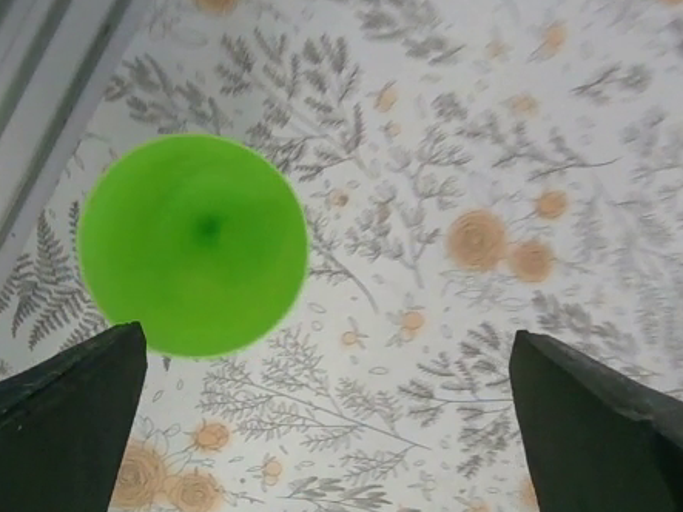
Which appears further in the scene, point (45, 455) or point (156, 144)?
point (156, 144)

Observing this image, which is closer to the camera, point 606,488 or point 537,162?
point 606,488

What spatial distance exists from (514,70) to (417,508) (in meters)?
0.293

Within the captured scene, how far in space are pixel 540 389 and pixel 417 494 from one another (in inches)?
13.35

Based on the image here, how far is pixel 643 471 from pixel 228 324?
7.18 inches

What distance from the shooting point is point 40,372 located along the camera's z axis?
114 millimetres

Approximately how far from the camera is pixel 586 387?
106 millimetres

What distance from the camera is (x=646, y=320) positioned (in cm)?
45.5

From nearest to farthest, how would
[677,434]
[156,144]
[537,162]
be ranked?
1. [677,434]
2. [156,144]
3. [537,162]

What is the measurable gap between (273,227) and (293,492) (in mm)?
242

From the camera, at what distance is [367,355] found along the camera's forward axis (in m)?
0.426

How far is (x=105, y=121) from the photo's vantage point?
38.7 cm

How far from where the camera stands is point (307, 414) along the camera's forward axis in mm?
424

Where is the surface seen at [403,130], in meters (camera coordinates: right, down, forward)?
(0.038, -0.078, 0.414)

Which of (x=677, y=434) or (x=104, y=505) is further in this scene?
(x=104, y=505)

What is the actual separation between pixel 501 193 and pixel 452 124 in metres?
0.055

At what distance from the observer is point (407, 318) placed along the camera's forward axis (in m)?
0.427

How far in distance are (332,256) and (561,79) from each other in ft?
0.611

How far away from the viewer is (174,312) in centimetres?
24.8

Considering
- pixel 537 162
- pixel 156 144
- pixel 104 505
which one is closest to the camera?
pixel 104 505

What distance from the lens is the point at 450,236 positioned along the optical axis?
0.426 metres

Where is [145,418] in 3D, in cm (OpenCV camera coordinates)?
(-12.2, 10.1, 40.8)

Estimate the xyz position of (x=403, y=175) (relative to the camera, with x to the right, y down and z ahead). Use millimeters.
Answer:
(38, -51, 417)
